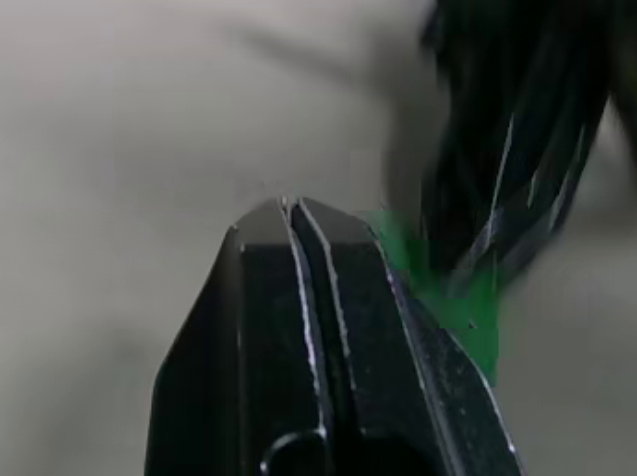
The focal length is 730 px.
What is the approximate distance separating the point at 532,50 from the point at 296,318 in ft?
0.445

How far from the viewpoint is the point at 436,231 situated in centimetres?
16.7

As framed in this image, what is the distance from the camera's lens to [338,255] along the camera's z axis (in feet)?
0.244

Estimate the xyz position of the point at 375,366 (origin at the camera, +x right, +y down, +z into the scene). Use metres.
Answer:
(0.005, 0.011, 0.065)

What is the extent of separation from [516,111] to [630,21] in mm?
34

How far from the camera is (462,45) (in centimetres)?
19.5

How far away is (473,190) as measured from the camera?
166 millimetres

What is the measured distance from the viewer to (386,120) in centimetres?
22.3

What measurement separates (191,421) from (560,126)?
0.461 feet

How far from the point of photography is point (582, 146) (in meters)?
0.186

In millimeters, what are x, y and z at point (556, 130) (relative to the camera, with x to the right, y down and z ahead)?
(56, -26, 177)

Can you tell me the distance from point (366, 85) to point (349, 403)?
0.596ft

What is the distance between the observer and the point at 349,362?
0.065m

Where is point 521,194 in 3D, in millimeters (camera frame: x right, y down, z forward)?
(44, -10, 165)

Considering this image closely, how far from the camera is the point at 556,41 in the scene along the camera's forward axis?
17.9cm

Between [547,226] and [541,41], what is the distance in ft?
0.151

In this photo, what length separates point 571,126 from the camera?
181 millimetres
